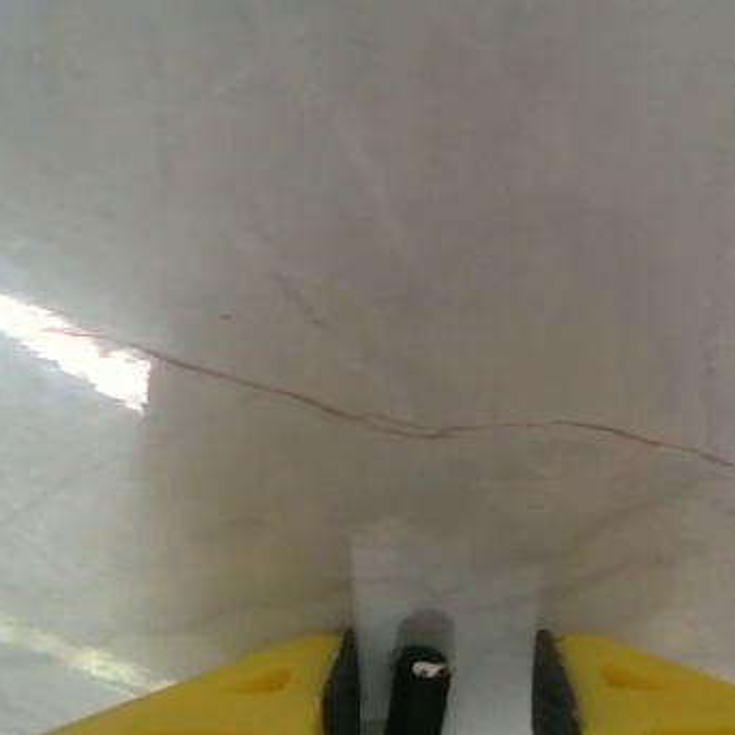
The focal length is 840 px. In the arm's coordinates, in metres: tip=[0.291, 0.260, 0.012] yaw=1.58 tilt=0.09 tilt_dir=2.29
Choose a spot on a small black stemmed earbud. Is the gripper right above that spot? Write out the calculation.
Small black stemmed earbud: at (410, 718)
Where the gripper would land: (444, 678)
Gap right in the image ≈ -0.004 m
Gap up in the image ≈ -0.004 m
Image right, in the arm's axes = (cos(yaw), sin(yaw)) = (cos(1.58), sin(1.58)) = (-0.009, 1.000)
Image up, in the arm's axes = (-sin(yaw), cos(yaw)) = (-1.000, -0.009)
Move = gap right × image right + gap up × image up = -0.004 × (-0.009, 1.000) + (-0.004) × (-1.000, -0.009) = (0.004, -0.004) m
New position = tip + move = (0.291, 0.260) + (0.004, -0.004) = (0.295, 0.256) m
Distance to move = √(0.004² + (-0.004)²) = 0.006 m
Lined up (within 0.02 m)? 0.006 < 0.02, so yes
